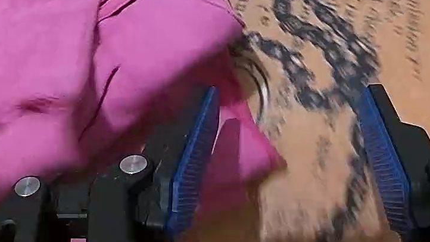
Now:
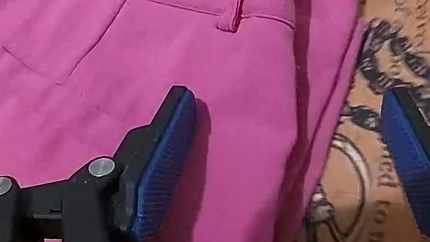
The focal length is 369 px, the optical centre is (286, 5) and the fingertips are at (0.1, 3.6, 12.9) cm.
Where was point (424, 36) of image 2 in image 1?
out of view
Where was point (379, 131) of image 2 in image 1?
[285, 60]
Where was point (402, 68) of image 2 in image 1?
[311, 15]
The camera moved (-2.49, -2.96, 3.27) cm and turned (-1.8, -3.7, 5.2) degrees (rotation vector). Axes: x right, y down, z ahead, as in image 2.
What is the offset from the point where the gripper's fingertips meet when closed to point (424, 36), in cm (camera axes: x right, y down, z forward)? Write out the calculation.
In image 1: out of view, so can't triangulate
Depth by eye ~ 15.7 cm
Right of the camera ~ 6.2 cm
Down from the camera ~ 1.4 cm
Offset = (right, down, depth) - fingertips = (6.2, 1.4, 15.7) - (0.1, 3.6, 12.9) = (6.1, -2.2, 2.8) cm
Between the fingers? no
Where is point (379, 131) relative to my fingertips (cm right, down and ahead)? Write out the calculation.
In image 1: (285, 60)
Lens distortion: too large to triangulate
Depth by eye ~ 13.6 cm
Right of the camera ~ 3.7 cm
Down from the camera ~ 5.0 cm
Offset = (right, down, depth) - fingertips = (3.7, 5.0, 13.6) - (0.1, 3.6, 12.9) = (3.6, 1.4, 0.7) cm
Between the fingers? maybe
